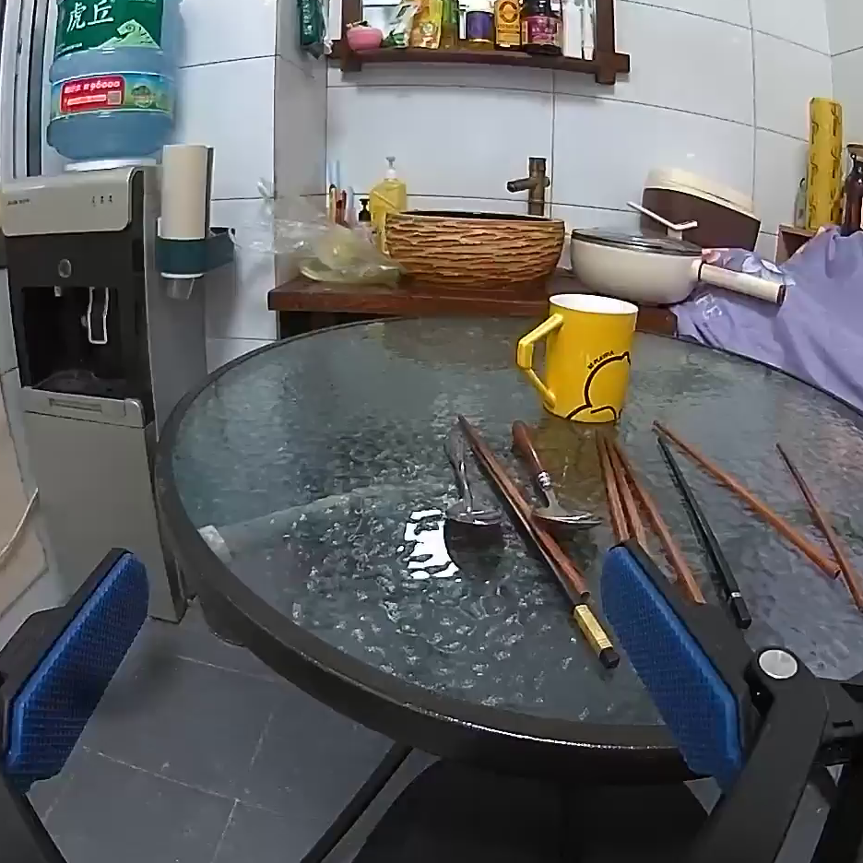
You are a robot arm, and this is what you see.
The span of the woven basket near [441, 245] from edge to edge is 14.1 centimeters.
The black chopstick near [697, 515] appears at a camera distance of 34.0 centimeters.
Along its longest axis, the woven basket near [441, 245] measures 35.9 centimeters.
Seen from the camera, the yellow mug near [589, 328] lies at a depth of 47.2 centimeters.
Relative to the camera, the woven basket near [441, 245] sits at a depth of 105.6 centimeters.
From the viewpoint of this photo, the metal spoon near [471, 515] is 35.4 centimeters away.
